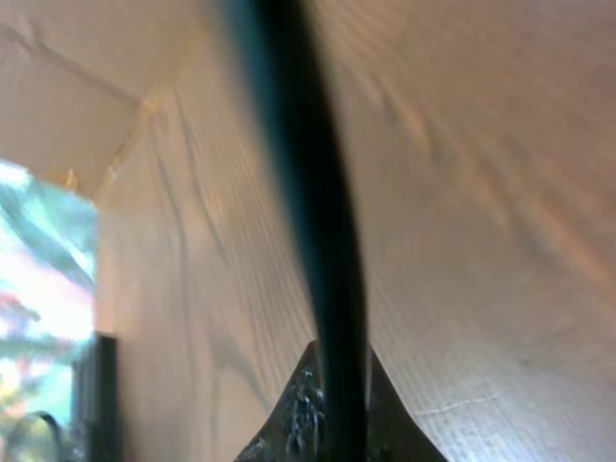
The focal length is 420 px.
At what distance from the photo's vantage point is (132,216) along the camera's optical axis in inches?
22.83

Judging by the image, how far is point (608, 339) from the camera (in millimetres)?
151

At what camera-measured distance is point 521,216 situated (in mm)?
191

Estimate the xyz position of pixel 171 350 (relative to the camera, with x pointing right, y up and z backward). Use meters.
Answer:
(-0.124, -0.110, -0.386)

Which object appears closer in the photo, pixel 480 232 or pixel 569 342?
pixel 569 342

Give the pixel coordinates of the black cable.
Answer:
(307,168)

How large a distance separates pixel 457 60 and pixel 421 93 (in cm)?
2.8

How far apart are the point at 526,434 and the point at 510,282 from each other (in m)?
0.062

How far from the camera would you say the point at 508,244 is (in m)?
0.191

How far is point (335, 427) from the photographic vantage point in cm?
6.1

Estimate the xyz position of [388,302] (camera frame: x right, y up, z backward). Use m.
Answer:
(0.045, -0.040, -0.231)

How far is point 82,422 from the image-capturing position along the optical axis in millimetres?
408

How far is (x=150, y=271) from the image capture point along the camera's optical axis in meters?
0.477

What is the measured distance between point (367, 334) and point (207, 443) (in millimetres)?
161

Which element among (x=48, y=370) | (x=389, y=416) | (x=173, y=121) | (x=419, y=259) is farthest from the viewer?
(x=48, y=370)

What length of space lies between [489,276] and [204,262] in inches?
10.73

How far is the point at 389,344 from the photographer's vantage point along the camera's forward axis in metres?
0.221

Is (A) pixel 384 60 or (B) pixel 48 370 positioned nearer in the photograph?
(A) pixel 384 60
